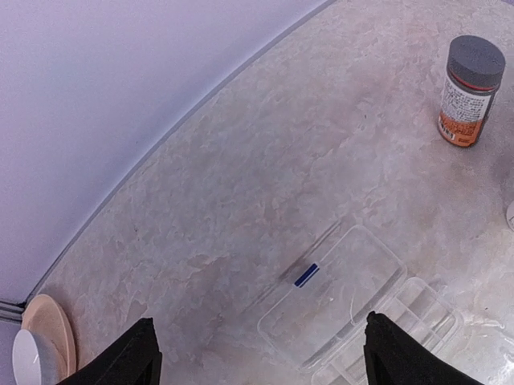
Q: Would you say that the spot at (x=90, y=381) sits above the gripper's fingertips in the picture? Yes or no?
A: No.
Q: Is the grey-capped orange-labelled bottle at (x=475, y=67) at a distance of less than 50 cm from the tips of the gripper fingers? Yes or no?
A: Yes.
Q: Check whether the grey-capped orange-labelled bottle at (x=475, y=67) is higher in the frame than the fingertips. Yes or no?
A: Yes.
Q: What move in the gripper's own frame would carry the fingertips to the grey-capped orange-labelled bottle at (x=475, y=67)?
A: 16.7 cm to the right, then 10.4 cm up, then 12.1 cm forward.
